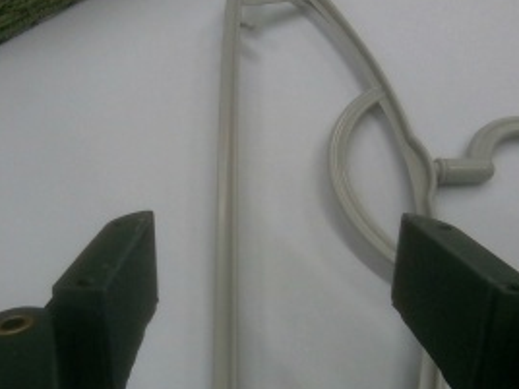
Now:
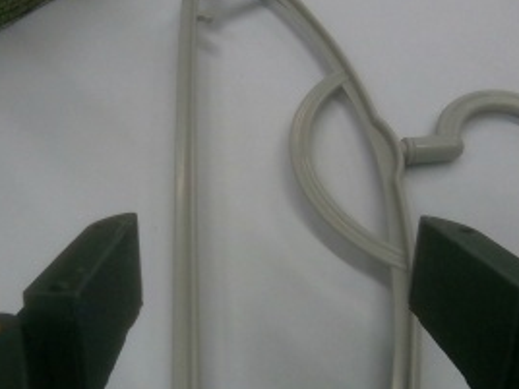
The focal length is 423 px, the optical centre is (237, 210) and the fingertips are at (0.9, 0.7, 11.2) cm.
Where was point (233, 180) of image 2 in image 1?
[271, 188]
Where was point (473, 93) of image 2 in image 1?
[505, 119]
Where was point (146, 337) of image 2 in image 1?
[187, 337]
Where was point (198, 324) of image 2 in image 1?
[236, 326]
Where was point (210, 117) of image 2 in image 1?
[250, 124]
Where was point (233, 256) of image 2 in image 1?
[270, 263]
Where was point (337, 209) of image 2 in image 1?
[371, 223]
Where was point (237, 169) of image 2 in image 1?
[275, 177]
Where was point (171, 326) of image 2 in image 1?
[211, 327]
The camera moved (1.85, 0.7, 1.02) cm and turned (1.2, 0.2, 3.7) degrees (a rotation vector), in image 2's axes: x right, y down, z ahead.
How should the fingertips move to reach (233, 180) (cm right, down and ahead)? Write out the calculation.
Same point in image 1: (271, 188)
Lens distortion: small
With the camera's turn undone = (271, 188) rotated by (-1.2, -0.2, -3.7) degrees = (268, 195)
Disparity in x = 268 - 233 = 35 px
Pixels from centre = 268 - 237 = 31 px
Depth = (focal length * move right - pixels from centre * move ahead) / disparity = (423 * 1.85 - 31 * 1.02) / 35 = (782.55 - 31.62) / 35 = 750.93 / 35 = 21.5 cm
Right of the camera = (x - centre x) * depth / focal length = (233 - 237) * 21.5 / 423 = -0.2 cm
Down from the camera = (y - centre y) * depth / focal length = (180 - 210) * 21.5 / 423 = -1.5 cm
From the fingertips = (right, down, depth) - fingertips = (-0.2, -1.5, 21.5) - (0.9, 0.7, 11.2) = (-1.1, -2.2, 10.3) cm
Between the fingers? no
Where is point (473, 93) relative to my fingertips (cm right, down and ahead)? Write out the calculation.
Same point in image 1: (505, 119)
Lens distortion: small
With the camera's turn undone = (505, 119) rotated by (-1.2, -0.2, -3.7) degrees = (496, 112)
Disparity in x = 496 - 473 = 23 px
Pixels from centre = 496 - 237 = 259 px
Depth = (focal length * move right - pixels from centre * move ahead) / disparity = (423 * 1.85 - 259 * 1.02) / 23 = (782.55 - 264.18) / 23 = 518.37 / 23 = 22.5 cm
Right of the camera = (x - centre x) * depth / focal length = (473 - 237) * 22.5 / 423 = 12.6 cm
Down from the camera = (y - centre y) * depth / focal length = (93 - 210) * 22.5 / 423 = -6.2 cm
From the fingertips = (right, down, depth) - fingertips = (12.6, -6.2, 22.5) - (0.9, 0.7, 11.2) = (11.7, -6.9, 11.3) cm
Between the fingers? no
